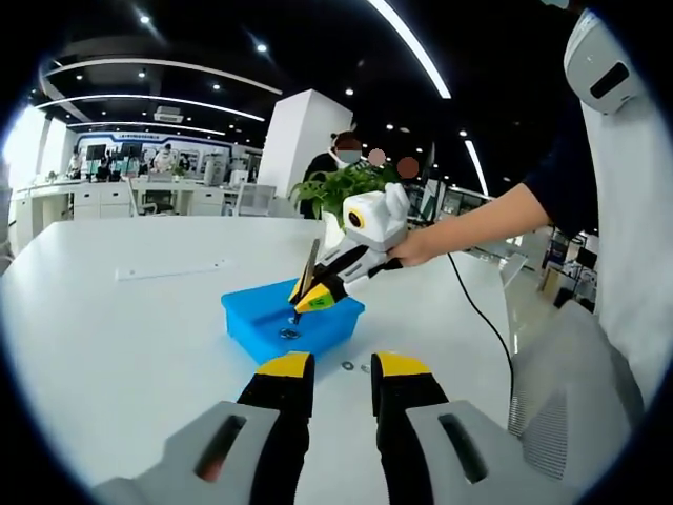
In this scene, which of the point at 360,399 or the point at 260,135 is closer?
the point at 360,399

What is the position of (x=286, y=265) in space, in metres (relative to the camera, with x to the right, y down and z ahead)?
(-0.135, 0.030, 0.544)

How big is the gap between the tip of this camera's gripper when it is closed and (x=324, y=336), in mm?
144

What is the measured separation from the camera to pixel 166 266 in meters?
0.363

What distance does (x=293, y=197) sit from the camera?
0.739 metres

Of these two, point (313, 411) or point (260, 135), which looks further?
point (260, 135)

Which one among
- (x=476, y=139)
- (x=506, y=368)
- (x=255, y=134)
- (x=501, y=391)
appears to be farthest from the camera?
(x=255, y=134)

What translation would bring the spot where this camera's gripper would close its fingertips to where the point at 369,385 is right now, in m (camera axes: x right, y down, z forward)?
(0.030, 0.096, 0.111)

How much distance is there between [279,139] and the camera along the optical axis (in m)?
3.214

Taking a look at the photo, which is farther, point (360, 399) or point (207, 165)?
point (207, 165)

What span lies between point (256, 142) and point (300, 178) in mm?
3321

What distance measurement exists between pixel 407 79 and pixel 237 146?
15.738 feet

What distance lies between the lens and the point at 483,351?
31.6cm

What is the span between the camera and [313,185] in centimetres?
72.2

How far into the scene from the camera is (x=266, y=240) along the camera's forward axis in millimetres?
732

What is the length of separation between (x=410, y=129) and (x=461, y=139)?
1023mm

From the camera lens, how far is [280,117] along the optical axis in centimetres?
320.7

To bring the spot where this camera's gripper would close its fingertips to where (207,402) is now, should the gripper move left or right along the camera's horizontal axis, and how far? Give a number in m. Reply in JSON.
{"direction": "left", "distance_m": 0.129}

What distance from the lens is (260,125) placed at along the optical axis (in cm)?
462.2

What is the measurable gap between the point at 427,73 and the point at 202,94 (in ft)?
14.026

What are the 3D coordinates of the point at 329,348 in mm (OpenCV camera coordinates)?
(-15, 127, 278)

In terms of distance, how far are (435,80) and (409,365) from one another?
2783 millimetres

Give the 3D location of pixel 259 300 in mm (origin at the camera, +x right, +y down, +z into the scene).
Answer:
(-117, 67, 299)

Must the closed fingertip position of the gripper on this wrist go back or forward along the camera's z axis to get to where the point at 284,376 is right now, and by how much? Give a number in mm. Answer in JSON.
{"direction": "back", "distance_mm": 35}

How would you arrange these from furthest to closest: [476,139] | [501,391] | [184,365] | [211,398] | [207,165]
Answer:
[476,139] > [207,165] > [501,391] > [184,365] > [211,398]

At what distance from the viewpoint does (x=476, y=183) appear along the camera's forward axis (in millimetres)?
4850

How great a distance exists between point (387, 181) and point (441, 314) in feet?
1.547
